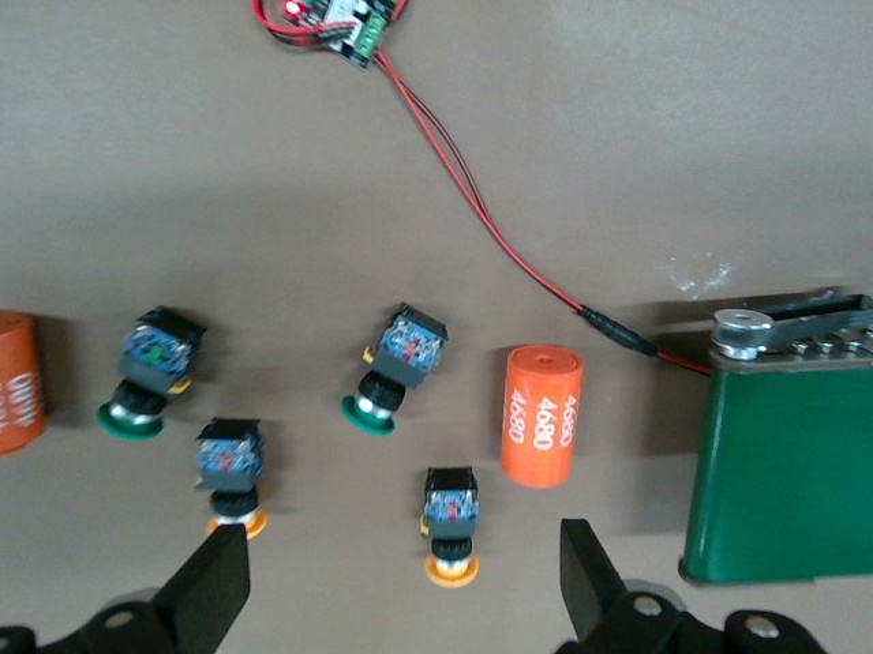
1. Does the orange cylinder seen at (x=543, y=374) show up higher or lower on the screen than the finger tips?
Higher
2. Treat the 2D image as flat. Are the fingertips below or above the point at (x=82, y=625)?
Above
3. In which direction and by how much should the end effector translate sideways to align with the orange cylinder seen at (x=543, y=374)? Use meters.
Right: 0.070 m
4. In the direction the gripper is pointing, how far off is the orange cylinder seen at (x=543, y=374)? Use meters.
0.146 m
